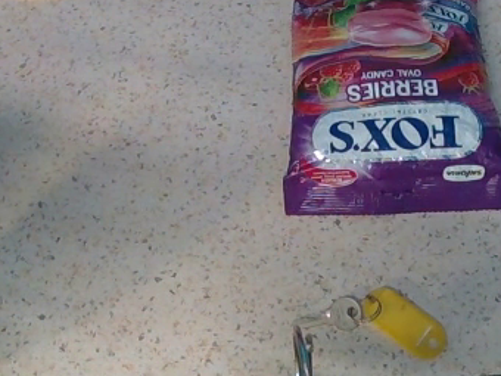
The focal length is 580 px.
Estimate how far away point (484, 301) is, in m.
0.315
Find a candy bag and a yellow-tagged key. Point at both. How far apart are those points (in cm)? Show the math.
Candy bag: pixel (397, 133), depth: about 33.2 cm
Yellow-tagged key: pixel (391, 311), depth: about 31.5 cm
Offset across the image: about 10.0 cm
Depth offset = 33.2 - 31.5 = 1.7 cm
Distance = sqrt(offset across the image^2 + depth offset^2) = sqrt(10.0^2 + 1.7^2) = 10.1 cm
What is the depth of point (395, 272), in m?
0.327
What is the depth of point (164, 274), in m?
0.339
